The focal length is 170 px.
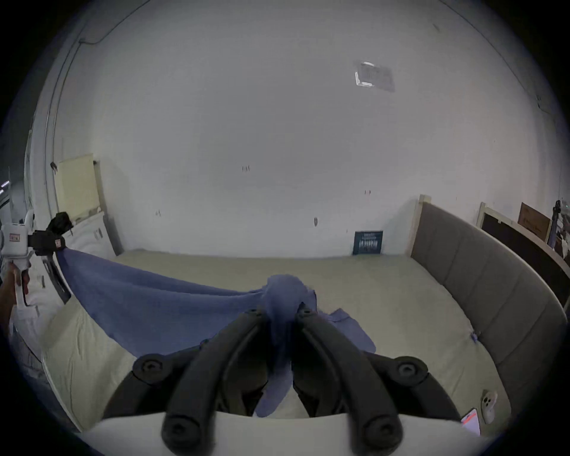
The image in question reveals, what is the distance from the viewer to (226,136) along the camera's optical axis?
27.58 inches

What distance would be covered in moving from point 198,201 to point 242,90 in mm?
612

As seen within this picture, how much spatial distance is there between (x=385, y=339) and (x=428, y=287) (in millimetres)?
341

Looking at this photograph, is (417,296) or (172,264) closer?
(417,296)

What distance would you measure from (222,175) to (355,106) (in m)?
0.732

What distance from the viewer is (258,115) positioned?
0.661m

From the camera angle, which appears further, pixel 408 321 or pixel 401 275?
pixel 401 275

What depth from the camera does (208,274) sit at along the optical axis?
2.461 ft

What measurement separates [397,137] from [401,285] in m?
0.713

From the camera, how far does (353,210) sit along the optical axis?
817mm

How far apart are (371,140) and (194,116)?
35.02 inches

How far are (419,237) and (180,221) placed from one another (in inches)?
53.08

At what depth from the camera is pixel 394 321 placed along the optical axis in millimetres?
425

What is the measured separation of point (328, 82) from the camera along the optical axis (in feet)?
1.904

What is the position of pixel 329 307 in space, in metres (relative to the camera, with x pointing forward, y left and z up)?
(0.538, -0.154, -0.278)

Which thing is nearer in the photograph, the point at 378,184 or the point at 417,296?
the point at 417,296

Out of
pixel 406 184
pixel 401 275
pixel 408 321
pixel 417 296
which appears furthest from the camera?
pixel 406 184

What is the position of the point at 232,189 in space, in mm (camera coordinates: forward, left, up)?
(801, 262, 194)

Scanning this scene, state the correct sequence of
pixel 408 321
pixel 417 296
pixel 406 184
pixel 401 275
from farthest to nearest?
pixel 406 184, pixel 401 275, pixel 417 296, pixel 408 321

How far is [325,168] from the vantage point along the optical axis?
748 mm

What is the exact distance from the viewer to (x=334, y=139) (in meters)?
0.694

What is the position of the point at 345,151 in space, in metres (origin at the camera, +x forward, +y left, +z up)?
(0.711, -0.285, 0.364)

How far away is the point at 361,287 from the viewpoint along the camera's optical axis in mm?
612
